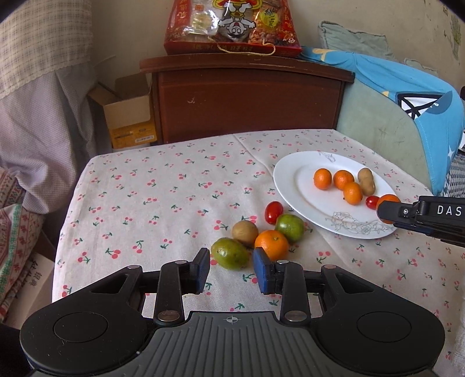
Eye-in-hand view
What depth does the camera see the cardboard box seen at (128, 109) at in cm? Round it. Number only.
46
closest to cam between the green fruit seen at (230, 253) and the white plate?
green fruit
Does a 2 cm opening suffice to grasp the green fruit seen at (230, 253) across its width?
no
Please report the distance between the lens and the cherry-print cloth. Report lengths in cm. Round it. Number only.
25
